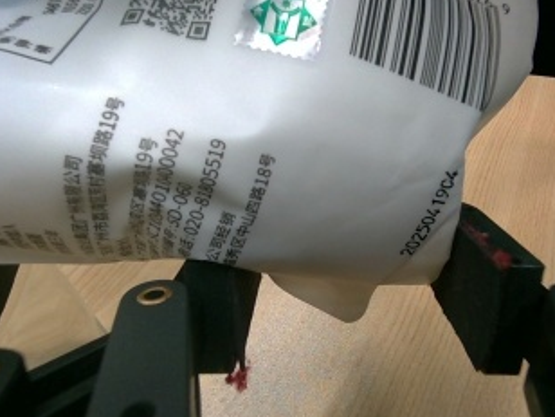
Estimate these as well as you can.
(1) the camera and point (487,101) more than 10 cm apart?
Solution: No
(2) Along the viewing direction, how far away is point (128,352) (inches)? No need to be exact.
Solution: 2 in
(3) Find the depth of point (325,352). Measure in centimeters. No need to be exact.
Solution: 15 cm
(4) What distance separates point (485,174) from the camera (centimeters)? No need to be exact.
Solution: 22 cm
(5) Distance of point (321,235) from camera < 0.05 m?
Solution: No
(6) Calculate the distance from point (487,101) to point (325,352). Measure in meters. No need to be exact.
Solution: 0.12 m
